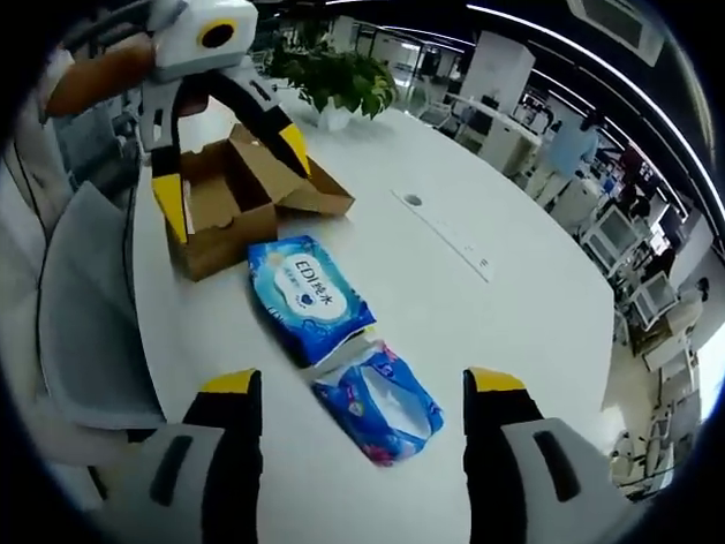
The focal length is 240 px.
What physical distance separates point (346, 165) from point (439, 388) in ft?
1.784

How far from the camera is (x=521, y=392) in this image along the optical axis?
0.067 metres

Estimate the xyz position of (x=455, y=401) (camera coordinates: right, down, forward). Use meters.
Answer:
(0.129, 0.180, 0.284)

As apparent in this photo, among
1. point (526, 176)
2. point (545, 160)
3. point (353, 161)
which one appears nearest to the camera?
point (353, 161)

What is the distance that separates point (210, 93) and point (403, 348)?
1.199 ft

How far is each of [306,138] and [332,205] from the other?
1.349 ft

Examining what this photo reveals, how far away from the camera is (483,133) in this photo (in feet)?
11.752

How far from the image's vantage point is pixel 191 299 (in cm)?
29.7

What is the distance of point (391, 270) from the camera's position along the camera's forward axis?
0.402m

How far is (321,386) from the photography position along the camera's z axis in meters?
0.248

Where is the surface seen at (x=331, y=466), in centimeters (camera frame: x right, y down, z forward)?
(-3.6, 22.5, 21.3)

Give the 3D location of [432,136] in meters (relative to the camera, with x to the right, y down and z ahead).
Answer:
(0.299, -0.572, 0.885)

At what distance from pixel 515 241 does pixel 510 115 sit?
5166mm

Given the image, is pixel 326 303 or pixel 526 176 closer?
pixel 326 303

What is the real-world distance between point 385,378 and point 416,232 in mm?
313

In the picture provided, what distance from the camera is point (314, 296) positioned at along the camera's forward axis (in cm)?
29.5

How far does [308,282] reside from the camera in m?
0.306

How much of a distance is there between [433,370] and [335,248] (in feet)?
0.816

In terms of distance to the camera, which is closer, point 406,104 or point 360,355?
point 360,355

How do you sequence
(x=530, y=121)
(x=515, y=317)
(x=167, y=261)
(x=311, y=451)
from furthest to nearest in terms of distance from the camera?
(x=530, y=121) → (x=515, y=317) → (x=167, y=261) → (x=311, y=451)

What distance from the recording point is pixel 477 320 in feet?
1.219

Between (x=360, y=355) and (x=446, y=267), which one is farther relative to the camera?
(x=446, y=267)

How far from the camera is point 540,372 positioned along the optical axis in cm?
32.6
